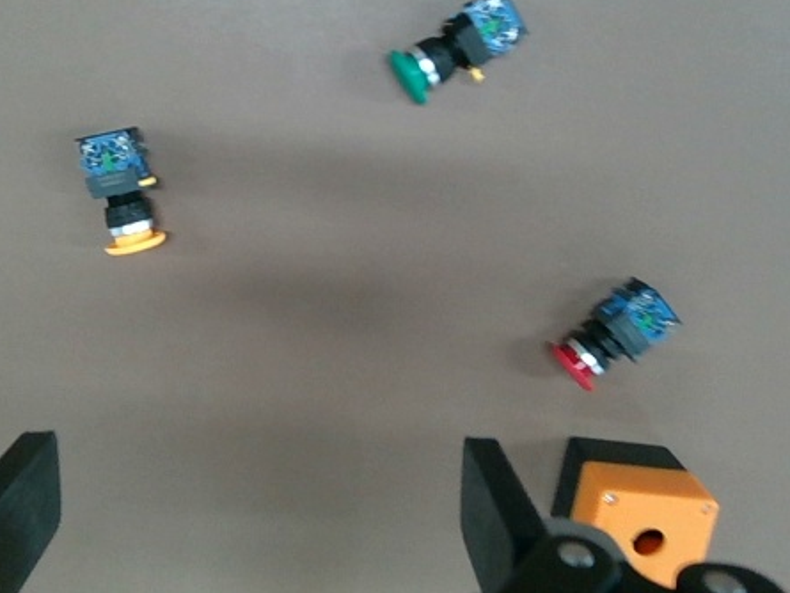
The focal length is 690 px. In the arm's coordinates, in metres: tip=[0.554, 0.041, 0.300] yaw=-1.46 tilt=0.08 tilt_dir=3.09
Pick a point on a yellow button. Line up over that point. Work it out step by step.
Yellow button: at (121, 205)
Spot straight below the gripper: (296, 204)
Offset right in the picture: about -0.110 m
Offset up in the picture: about 0.006 m
Picture right, in the arm's axes = (cos(yaw), sin(yaw)) = (cos(-1.46), sin(-1.46)) = (0.111, -0.994)
Picture up, in the arm's axes = (-sin(yaw), cos(yaw)) = (0.994, 0.111)
Move = offset right * picture right + offset up * picture up = -0.110 * (0.111, -0.994) + 0.006 * (0.994, 0.111) = (-0.006, 0.110) m
Target = tip + move = (0.554, 0.041) + (-0.006, 0.110) = (0.548, 0.151) m
Length of the move = sqrt((-0.006)^2 + 0.110^2) = 0.110 m
Lined up to begin with (within 0.02 m)? 0.110 >= 0.02, so no
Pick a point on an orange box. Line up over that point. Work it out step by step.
Orange box: at (636, 505)
Spot straight below the gripper: (296, 204)
Offset right in the picture: about 0.216 m
Offset up in the picture: about -0.190 m
Picture right, in the arm's axes = (cos(yaw), sin(yaw)) = (cos(-1.46), sin(-1.46)) = (0.111, -0.994)
Picture up, in the arm's axes = (-sin(yaw), cos(yaw)) = (0.994, 0.111)
Move = offset right * picture right + offset up * picture up = 0.216 * (0.111, -0.994) + (-0.190) * (0.994, 0.111) = (-0.165, -0.236) m
Target = tip + move = (0.554, 0.041) + (-0.165, -0.236) = (0.389, -0.195) m
Length of the move = sqrt((-0.165)^2 + (-0.236)^2) = 0.288 m
Lined up to begin with (within 0.02 m)? 0.288 >= 0.02, so no
